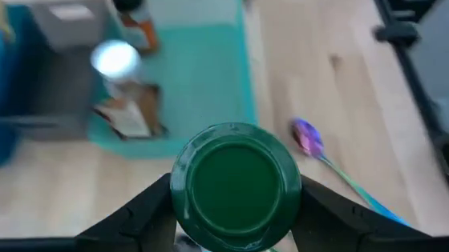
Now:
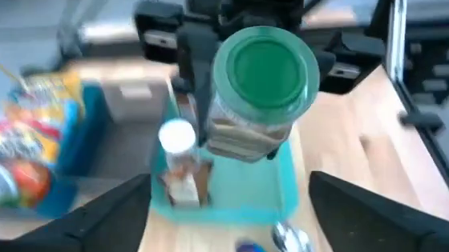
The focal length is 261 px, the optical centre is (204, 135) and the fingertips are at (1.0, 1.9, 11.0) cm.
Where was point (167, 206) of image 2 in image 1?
[117, 141]
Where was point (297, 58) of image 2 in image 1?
out of view
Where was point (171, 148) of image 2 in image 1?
[110, 73]
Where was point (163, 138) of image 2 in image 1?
[99, 62]
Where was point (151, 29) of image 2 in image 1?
out of view
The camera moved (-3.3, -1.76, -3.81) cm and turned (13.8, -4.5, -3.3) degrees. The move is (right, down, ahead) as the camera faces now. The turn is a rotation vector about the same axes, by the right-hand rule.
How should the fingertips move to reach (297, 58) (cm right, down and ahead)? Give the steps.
Same point in image 1: out of view, so can't triangulate
Depth ≈ 10.4 cm
Right of the camera = (x - centre x) × depth / focal length = (297 - 204) × 10.4 / 261 = 3.7 cm
Down from the camera = (y - centre y) × depth / focal length = (58 - 135) × 10.4 / 261 = -3.1 cm
From the fingertips = (right, down, depth) - fingertips = (3.7, -3.1, 10.4) - (1.0, 1.9, 11.0) = (2.7, -5.0, -0.6) cm
Would closing now pinch that exact spot? no
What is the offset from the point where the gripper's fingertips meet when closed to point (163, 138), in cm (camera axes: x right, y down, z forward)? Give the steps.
Same point in image 1: (99, 62)
Lens distortion: small
Without the rotation = (99, 62) rotated by (-13.8, 4.5, 3.3) degrees = (128, 123)
Shift in x = 128 - 163 = -35 px
Pixels from centre = 128 - 204 = -76 px
Depth = (focal length × move right - pixels from centre × move ahead) / shift = (261 × (-3.3) - (-76) × (-3.81)) / (-35) = (-861.3 - 289.56) / (-35) = -1150.86 / (-35) = 32.9 cm
Right of the camera = (x - centre x) × depth / focal length = (163 - 204) × 32.9 / 261 = -5.2 cm
Down from the camera = (y - centre y) × depth / focal length = (138 - 135) × 32.9 / 261 = 0.4 cm
From the fingertips = (right, down, depth) - fingertips = (-5.2, 0.4, 32.9) - (1.0, 1.9, 11.0) = (-6.2, -1.5, 21.9) cm
Would closing now pinch that exact spot? no
